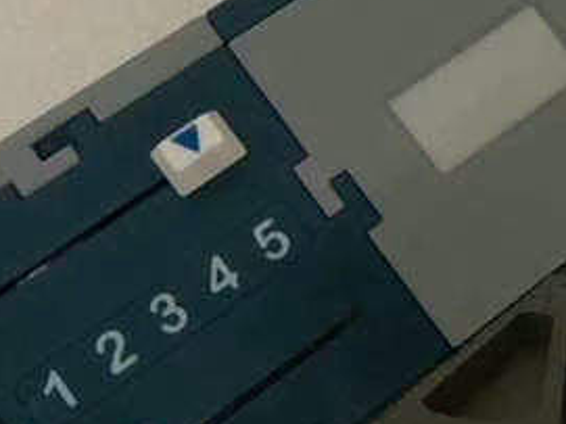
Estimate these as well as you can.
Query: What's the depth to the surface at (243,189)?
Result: Roughly 23.9 cm.
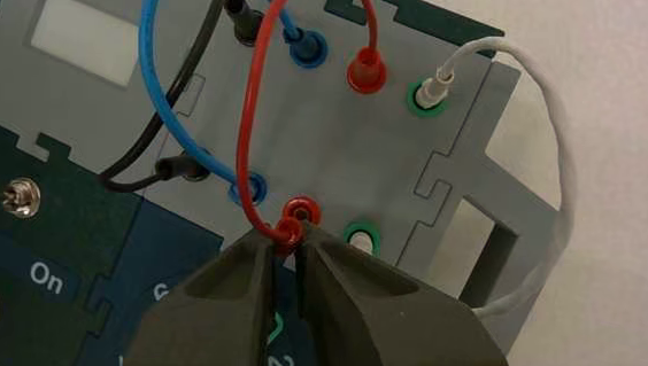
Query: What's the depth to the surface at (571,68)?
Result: Roughly 25.8 cm.
